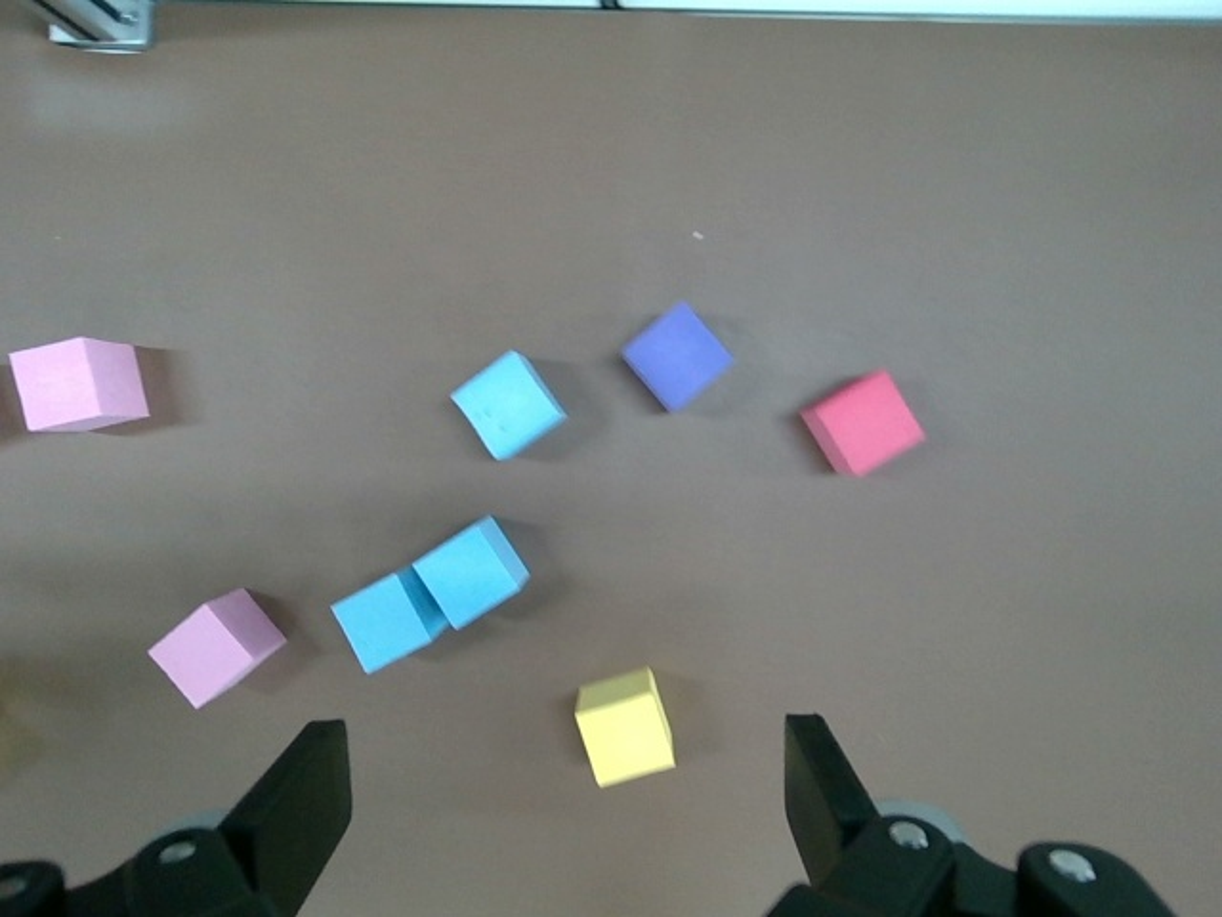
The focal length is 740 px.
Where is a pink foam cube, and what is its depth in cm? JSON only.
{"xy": [222, 640], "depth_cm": 57.0}
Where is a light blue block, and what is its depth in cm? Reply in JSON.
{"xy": [506, 402], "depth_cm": 56.1}
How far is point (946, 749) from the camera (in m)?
0.614
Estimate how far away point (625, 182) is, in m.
0.605
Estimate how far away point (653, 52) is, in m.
0.598
